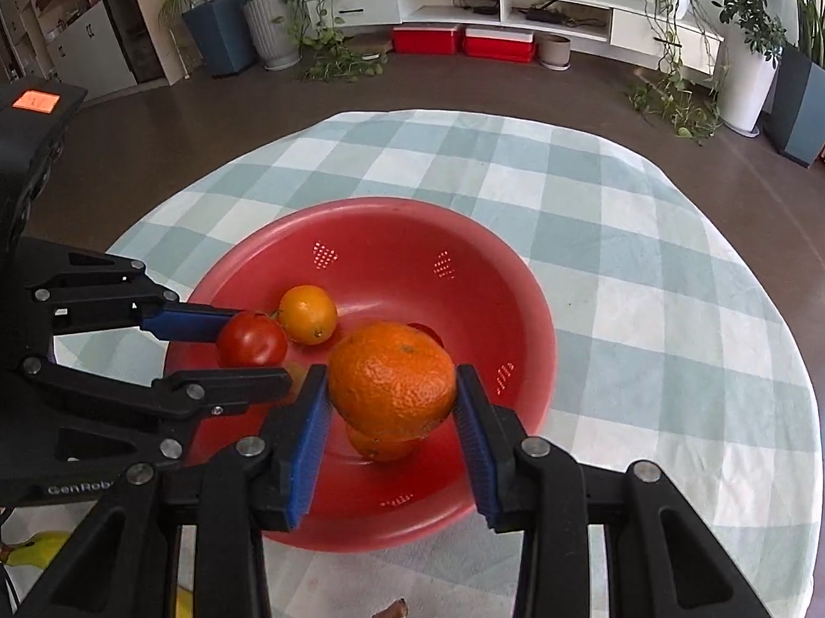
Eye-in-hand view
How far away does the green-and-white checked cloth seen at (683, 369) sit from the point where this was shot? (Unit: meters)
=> Approx. 0.189 m.
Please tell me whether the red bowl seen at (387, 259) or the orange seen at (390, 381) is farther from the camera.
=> The red bowl.
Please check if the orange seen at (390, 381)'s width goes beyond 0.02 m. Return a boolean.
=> True
